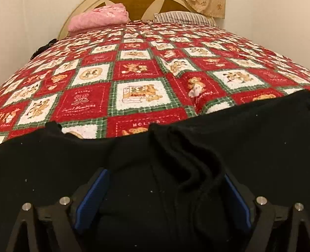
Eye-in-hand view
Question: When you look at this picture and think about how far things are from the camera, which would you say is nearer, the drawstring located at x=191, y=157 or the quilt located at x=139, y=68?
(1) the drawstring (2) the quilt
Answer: (1)

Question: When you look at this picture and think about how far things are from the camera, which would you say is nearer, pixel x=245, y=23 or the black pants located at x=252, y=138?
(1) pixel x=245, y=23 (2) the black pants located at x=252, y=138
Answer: (2)

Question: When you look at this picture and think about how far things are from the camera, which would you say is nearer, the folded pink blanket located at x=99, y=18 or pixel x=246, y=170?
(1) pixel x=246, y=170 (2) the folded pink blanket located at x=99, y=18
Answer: (1)

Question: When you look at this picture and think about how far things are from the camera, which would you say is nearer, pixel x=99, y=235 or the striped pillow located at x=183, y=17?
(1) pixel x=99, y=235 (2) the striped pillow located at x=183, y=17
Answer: (1)

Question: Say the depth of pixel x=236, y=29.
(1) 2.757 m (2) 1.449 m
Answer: (2)

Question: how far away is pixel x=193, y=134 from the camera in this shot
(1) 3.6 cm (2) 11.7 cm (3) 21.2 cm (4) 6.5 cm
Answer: (2)

